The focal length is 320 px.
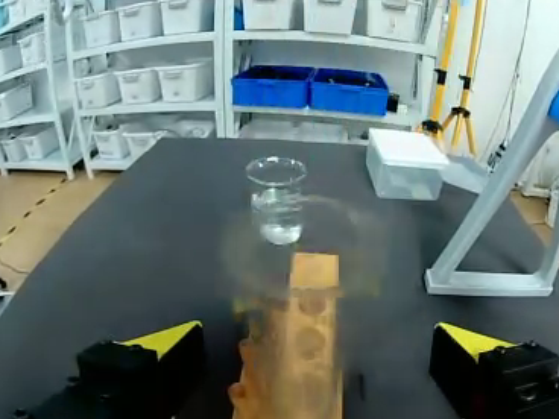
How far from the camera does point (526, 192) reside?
6.672 feet

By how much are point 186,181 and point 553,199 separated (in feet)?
7.33

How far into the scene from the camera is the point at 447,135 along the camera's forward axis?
6.670 feet

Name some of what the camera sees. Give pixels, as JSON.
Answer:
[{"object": "clear glass test tube", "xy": [293, 386]}]

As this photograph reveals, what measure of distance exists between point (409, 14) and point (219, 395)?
1689mm

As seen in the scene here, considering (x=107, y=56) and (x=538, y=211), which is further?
(x=107, y=56)

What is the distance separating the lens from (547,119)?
17.8cm

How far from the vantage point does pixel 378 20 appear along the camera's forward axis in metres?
1.35

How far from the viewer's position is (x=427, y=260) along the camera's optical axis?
0.34 m

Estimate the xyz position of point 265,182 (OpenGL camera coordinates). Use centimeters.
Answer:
(-1.5, 2.7, -32.5)

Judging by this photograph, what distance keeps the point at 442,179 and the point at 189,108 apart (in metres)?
1.68

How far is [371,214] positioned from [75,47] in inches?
97.60

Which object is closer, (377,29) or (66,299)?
(66,299)

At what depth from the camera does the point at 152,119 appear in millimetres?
2176

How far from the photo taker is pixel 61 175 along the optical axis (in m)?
2.29

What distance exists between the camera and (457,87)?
188.9 centimetres

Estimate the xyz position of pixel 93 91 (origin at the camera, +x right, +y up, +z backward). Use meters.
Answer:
(-1.286, 0.787, -1.809)
